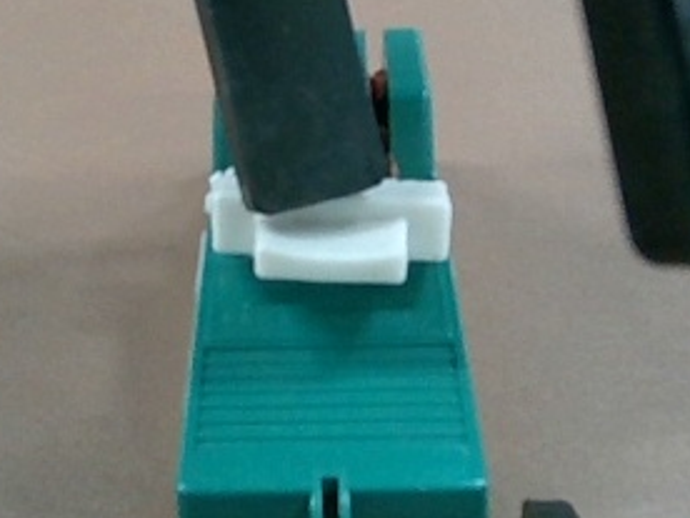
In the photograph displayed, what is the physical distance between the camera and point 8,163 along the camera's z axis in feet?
0.812

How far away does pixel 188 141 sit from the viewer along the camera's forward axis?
25.5 centimetres

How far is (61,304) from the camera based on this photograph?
0.678 feet

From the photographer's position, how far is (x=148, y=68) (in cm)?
28.4

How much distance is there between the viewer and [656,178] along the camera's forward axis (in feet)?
0.296

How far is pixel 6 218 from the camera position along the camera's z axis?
0.753 feet

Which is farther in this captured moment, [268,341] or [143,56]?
[143,56]

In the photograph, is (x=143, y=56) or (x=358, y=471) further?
(x=143, y=56)

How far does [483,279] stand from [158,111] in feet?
0.356

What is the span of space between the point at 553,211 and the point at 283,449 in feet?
0.369

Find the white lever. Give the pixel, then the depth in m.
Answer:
(323,238), 0.153 m

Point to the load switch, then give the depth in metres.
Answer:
(336,391), 0.147 metres

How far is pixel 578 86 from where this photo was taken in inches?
10.75

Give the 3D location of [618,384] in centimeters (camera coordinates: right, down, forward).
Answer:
(5.1, 2.3, 18.8)

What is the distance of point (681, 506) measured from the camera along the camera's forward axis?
0.167 meters

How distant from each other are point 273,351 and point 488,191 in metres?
0.099

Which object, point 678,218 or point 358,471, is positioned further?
point 358,471

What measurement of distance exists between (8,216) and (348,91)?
0.117 m

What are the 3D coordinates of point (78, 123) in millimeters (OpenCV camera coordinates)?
(-74, -37, 262)
